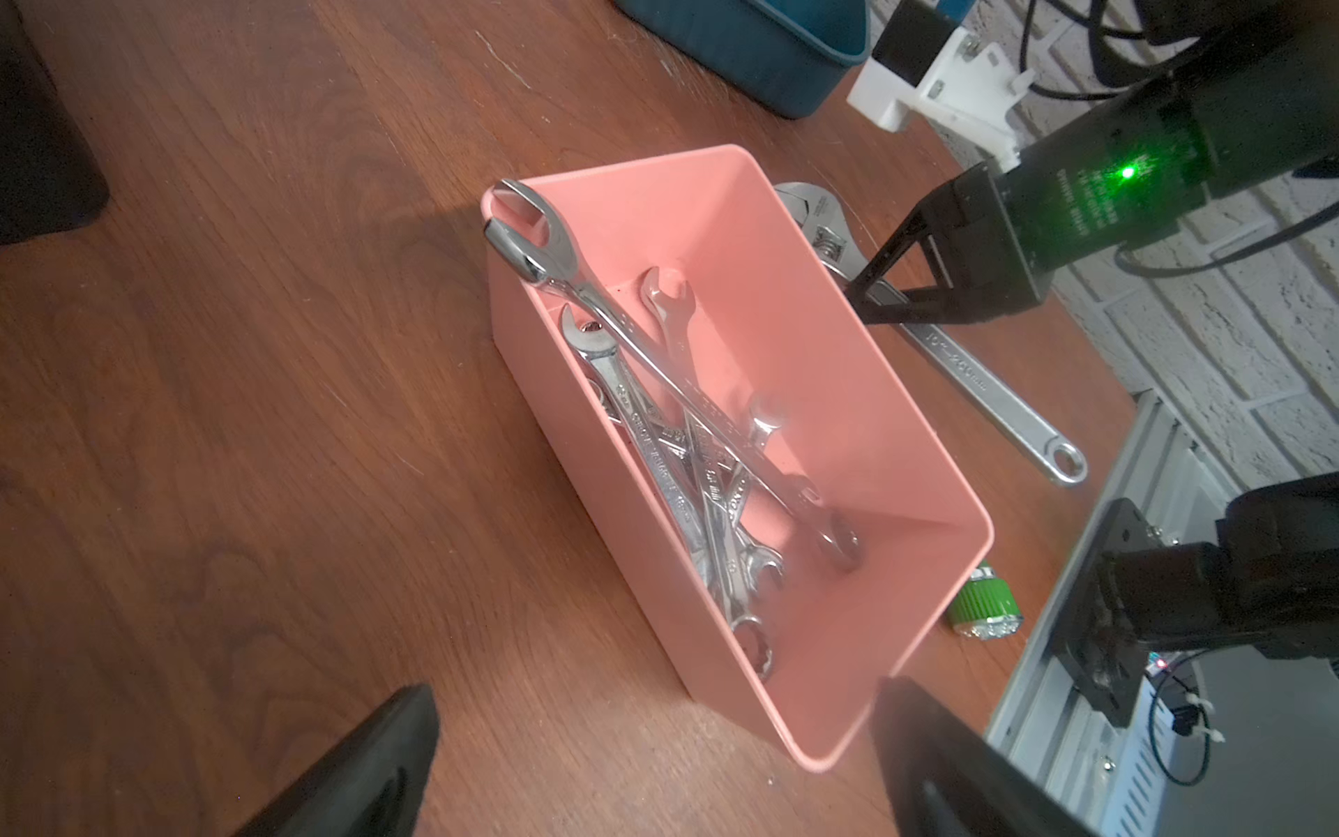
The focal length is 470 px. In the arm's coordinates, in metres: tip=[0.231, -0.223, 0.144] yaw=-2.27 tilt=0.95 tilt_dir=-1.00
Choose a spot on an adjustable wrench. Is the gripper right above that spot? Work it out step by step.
Adjustable wrench: at (985, 388)
Where the gripper would land: (549, 668)
Error right in the image: about 0.239 m
Error up in the image: about 0.141 m
Image right, in the arm's axes = (cos(yaw), sin(yaw)) = (cos(-2.27), sin(-2.27)) = (-0.644, -0.765)
Image up, in the arm's axes = (-sin(yaw), cos(yaw)) = (0.765, -0.644)
Move = error right * image right + error up * image up = 0.239 * (-0.644, -0.765) + 0.141 * (0.765, -0.644) = (-0.046, -0.274) m
Goal = tip + move = (0.231, -0.223) + (-0.046, -0.274) = (0.185, -0.497) m
Distance to move = sqrt((-0.046)^2 + (-0.274)^2) = 0.278 m
Lined up (within 0.02 m)? 0.278 >= 0.02, so no
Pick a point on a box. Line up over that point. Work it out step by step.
Box: at (834, 363)
Where the gripper would land: (549, 668)
Error right in the image: about 0.132 m
Error up in the image: about 0.140 m
Image right, in the arm's axes = (cos(yaw), sin(yaw)) = (cos(-2.27), sin(-2.27)) = (-0.644, -0.765)
Image up, in the arm's axes = (-sin(yaw), cos(yaw)) = (0.765, -0.644)
Move = error right * image right + error up * image up = 0.132 * (-0.644, -0.765) + 0.140 * (0.765, -0.644) = (0.022, -0.191) m
Goal = tip + move = (0.231, -0.223) + (0.022, -0.191) = (0.253, -0.414) m
Distance to move = sqrt(0.022^2 + (-0.191)^2) = 0.192 m
Lined up already (within 0.02 m)? 0.192 >= 0.02, so no
